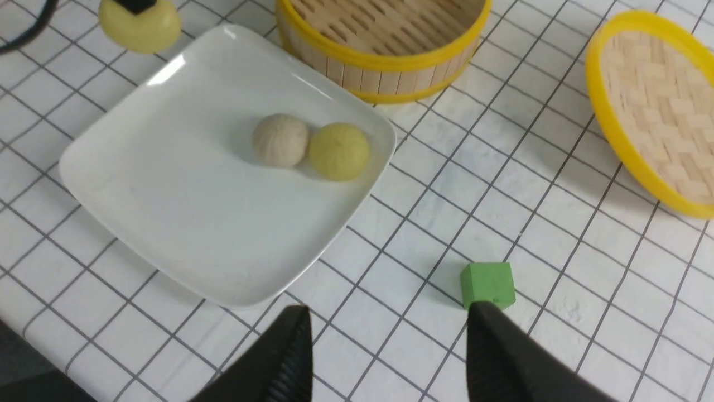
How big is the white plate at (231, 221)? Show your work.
Physical size ~ 24.1 cm
Edges: (148, 260), (303, 64)
Size in pixels = sqrt((303 - 148)**2 + (260 - 64)**2) = 250 px
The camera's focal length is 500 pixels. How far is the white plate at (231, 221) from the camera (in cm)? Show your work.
Depth = focal length * physical size / size in pixels = 500 * 24.1 / 250 = 48.2 cm
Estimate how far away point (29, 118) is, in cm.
48.9
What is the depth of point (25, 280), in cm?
42.3
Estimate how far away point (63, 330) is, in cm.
40.8
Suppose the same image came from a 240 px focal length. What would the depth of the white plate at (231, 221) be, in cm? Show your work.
Depth = focal length * physical size / size in pixels = 240 * 24.1 / 250 = 23.1 cm
